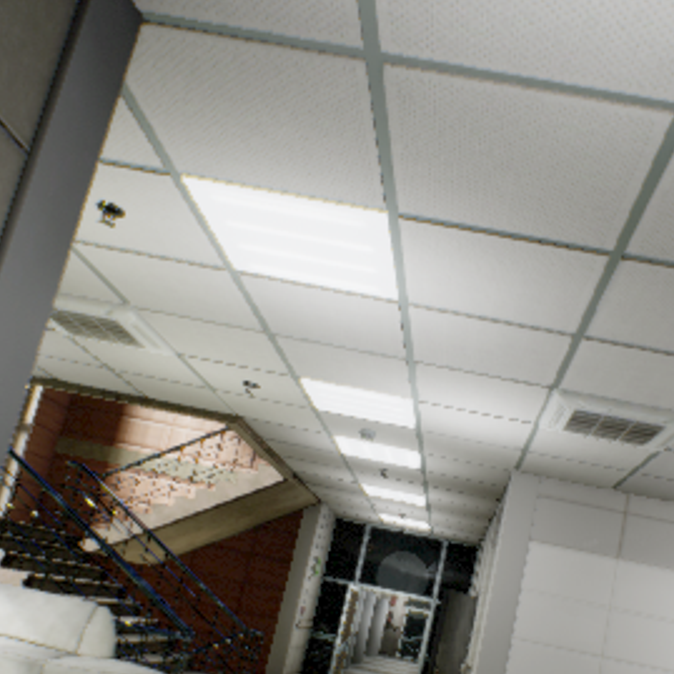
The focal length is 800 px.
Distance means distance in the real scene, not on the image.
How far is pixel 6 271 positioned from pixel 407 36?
1.36 meters

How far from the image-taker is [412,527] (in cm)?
1506

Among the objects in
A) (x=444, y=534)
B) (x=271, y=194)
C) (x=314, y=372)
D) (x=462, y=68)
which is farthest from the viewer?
(x=444, y=534)

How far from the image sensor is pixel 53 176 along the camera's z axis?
99.1 inches

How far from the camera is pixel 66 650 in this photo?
24.9 ft

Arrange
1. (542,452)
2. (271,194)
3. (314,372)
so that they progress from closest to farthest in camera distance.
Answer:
(271,194) → (314,372) → (542,452)

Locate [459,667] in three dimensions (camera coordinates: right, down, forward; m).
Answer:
(1.74, 4.66, 10.56)

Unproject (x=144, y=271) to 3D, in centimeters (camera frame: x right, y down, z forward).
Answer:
(-114, -35, 518)

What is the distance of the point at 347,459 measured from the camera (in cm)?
970

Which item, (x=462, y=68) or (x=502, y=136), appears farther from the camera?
(x=502, y=136)

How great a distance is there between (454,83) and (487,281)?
1463mm

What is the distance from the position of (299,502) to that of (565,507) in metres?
6.49

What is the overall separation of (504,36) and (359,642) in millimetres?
21689

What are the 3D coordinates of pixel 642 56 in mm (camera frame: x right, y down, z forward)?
(900, -794, 2395)

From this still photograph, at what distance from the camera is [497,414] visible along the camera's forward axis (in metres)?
6.26

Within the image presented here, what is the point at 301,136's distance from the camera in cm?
329

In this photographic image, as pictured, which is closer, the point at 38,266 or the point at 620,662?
the point at 38,266

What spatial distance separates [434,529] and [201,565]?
4284mm

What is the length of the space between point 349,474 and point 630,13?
29.3ft

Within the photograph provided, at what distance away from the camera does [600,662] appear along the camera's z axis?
7.31m

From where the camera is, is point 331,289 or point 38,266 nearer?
point 38,266

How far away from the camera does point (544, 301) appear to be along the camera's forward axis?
409cm

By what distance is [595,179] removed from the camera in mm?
3006
